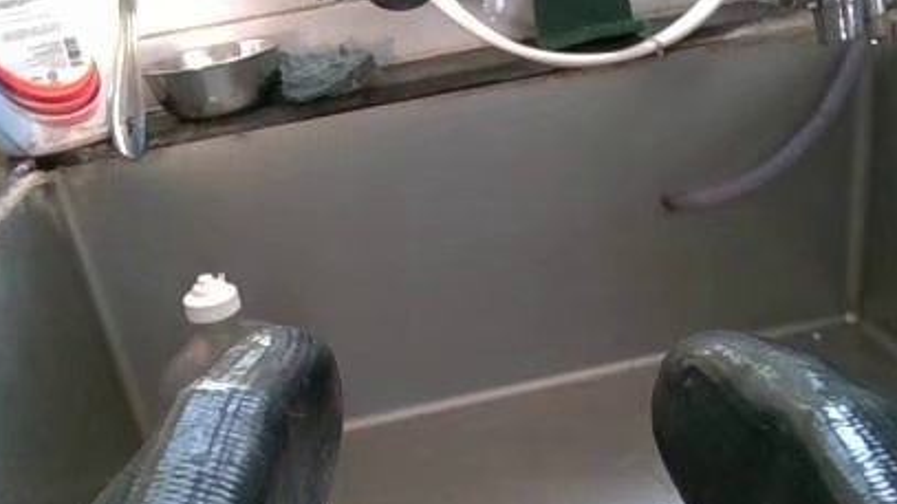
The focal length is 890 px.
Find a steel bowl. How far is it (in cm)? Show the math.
Pixel: (217, 78)
Edges: (150, 88), (276, 73)
Size in the image = sqrt((276 - 150)**2 + (88 - 73)**2) = 127 px
Real size ~ 7.3 cm
Depth = focal length * real size / size in the image = 890 * 7.3 / 127 = 51.2 cm
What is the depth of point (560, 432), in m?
0.581
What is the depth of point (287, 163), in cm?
53.0
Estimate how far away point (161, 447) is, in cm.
6.9
